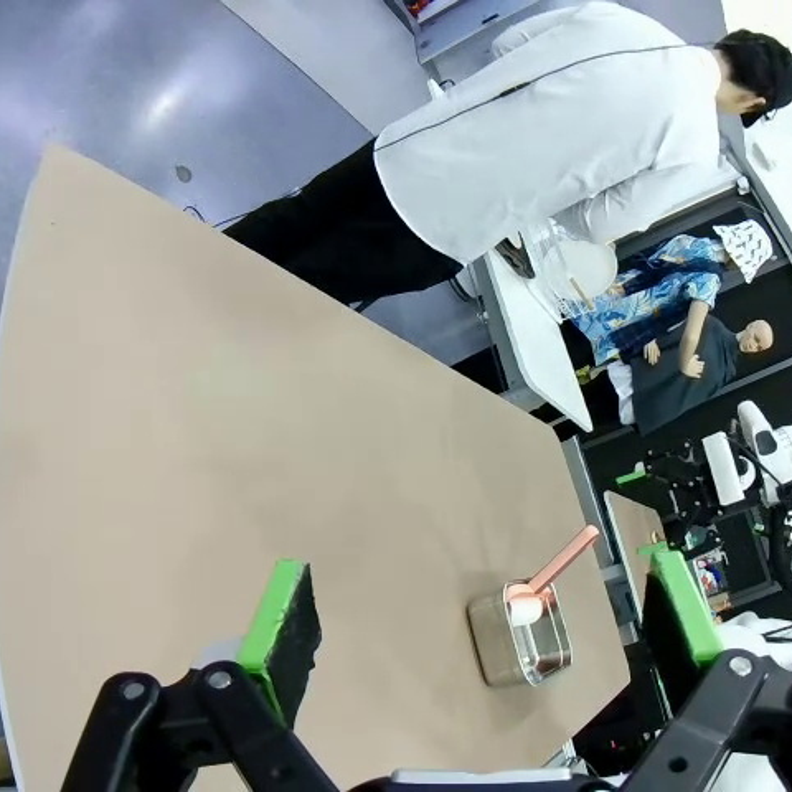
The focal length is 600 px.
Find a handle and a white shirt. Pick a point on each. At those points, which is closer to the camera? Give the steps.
Handle: at (589, 535), depth ≈ 70.1 cm
White shirt: at (596, 147), depth ≈ 97.0 cm
Comparison: 70.1 < 97.0
Closer to the camera: handle
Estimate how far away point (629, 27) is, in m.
0.911
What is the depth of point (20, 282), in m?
0.307
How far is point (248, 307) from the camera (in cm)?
53.1
